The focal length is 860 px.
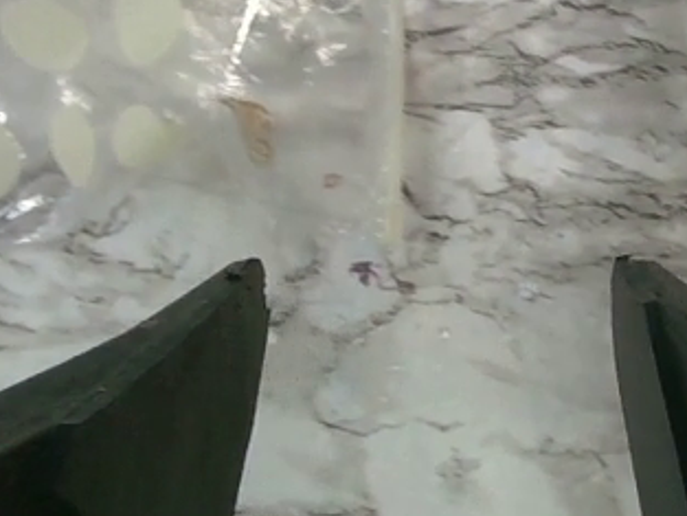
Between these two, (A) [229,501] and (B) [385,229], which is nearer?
(A) [229,501]

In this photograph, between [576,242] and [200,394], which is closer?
[200,394]

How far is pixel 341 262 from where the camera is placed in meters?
0.33

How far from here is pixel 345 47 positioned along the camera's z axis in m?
0.31

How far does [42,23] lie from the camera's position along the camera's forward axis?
29.9cm

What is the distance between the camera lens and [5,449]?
7.7 cm

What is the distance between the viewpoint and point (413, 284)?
1.054 ft

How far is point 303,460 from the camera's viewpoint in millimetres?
347

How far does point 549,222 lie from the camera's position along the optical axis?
11.90 inches

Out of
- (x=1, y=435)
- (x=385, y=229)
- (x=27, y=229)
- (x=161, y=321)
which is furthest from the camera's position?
(x=27, y=229)

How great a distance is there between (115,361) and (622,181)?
0.23 meters

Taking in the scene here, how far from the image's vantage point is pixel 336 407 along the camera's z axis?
33.9cm

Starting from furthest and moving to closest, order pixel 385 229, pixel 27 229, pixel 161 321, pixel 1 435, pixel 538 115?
pixel 27 229 > pixel 385 229 > pixel 538 115 > pixel 161 321 > pixel 1 435

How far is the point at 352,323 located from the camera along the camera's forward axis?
331mm

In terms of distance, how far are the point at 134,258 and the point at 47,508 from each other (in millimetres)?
278

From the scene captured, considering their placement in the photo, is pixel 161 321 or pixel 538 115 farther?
pixel 538 115

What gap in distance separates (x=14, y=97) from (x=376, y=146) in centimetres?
12.8

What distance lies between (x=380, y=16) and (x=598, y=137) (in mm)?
89

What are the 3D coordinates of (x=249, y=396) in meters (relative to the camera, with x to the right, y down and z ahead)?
(-0.015, 0.022, 0.145)

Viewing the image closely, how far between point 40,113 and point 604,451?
0.24 m

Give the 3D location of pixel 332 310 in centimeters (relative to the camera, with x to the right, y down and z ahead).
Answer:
(-0.3, 1.9, 33.2)

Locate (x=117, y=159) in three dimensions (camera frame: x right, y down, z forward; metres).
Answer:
(-0.076, -0.035, 0.307)

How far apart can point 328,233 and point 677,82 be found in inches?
5.44
